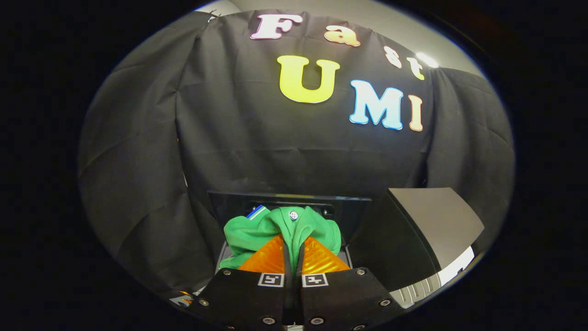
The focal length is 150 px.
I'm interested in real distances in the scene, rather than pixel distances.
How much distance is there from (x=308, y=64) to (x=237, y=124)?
52.3 centimetres

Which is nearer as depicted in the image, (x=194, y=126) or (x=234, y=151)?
(x=194, y=126)

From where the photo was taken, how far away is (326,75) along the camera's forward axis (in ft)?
2.073

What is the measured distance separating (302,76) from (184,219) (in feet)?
3.349

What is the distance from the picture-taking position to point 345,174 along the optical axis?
88.2 cm

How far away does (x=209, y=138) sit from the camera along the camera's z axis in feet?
1.968

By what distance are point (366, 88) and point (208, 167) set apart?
3.225ft

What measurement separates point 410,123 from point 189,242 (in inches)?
61.92

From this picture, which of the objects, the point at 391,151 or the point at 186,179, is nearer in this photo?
the point at 186,179

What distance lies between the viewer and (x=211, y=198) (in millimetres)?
287

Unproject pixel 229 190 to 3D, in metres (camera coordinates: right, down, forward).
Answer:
(-0.350, 0.110, 0.723)

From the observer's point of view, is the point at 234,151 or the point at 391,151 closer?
the point at 234,151

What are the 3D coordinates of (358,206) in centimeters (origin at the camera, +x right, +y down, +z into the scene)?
(14.3, 9.3, 32.2)

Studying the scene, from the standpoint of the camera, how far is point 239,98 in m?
0.588

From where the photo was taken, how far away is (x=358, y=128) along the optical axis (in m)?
0.775

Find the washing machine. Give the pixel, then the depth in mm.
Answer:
[413, 243], 215 mm

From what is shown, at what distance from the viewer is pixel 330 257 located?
0.091 m

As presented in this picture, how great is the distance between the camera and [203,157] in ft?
2.004

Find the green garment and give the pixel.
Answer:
(279, 229)
